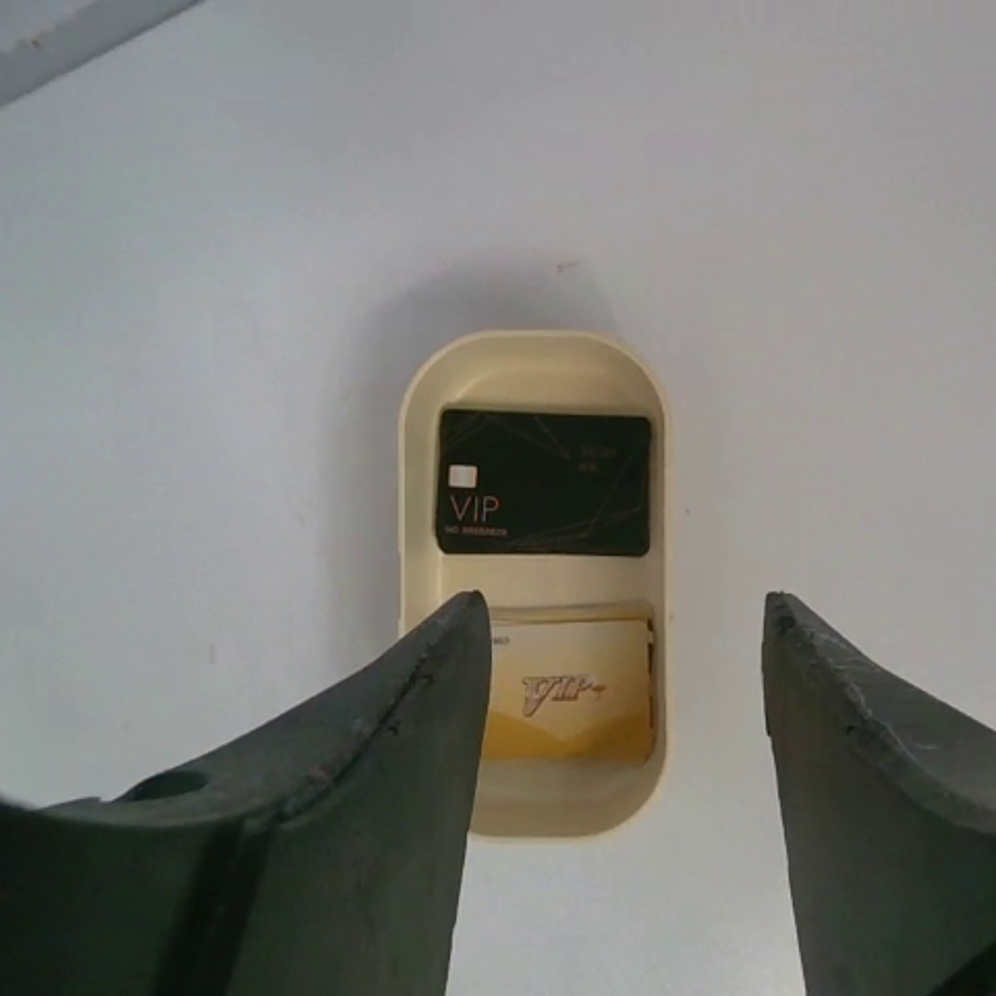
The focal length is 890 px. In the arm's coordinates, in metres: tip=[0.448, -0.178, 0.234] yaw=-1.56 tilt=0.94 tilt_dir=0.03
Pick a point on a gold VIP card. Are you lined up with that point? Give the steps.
Gold VIP card: at (571, 696)
Where the gripper would land, going straight down: (642, 575)
Error right in the picture ≈ -0.029 m
Error up in the picture ≈ -0.049 m
Picture right, in the arm's axes = (cos(yaw), sin(yaw)) = (cos(-1.56), sin(-1.56)) = (0.011, -1.000)
Picture up, in the arm's axes = (-sin(yaw), cos(yaw)) = (1.000, 0.011)
Move = error right * picture right + error up * picture up = -0.029 * (0.011, -1.000) + (-0.049) * (1.000, 0.011) = (-0.049, 0.028) m
Target = tip + move = (0.448, -0.178) + (-0.049, 0.028) = (0.399, -0.150) m
Length of the move = sqrt((-0.049)^2 + 0.028^2) = 0.056 m
Lined up (within 0.02 m)? 0.056 >= 0.02, so no
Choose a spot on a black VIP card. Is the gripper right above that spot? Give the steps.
Black VIP card: at (546, 482)
Where the gripper would land, going straight down: (642, 575)
Error right in the picture ≈ -0.039 m
Error up in the picture ≈ 0.038 m
Picture right, in the arm's axes = (cos(yaw), sin(yaw)) = (cos(-1.56), sin(-1.56)) = (0.011, -1.000)
Picture up, in the arm's axes = (-sin(yaw), cos(yaw)) = (1.000, 0.011)
Move = error right * picture right + error up * picture up = -0.039 * (0.011, -1.000) + 0.038 * (1.000, 0.011) = (0.038, 0.039) m
Target = tip + move = (0.448, -0.178) + (0.038, 0.039) = (0.486, -0.139) m
Length of the move = sqrt(0.038^2 + 0.039^2) = 0.054 m
Lined up (within 0.02 m)? 0.054 >= 0.02, so no
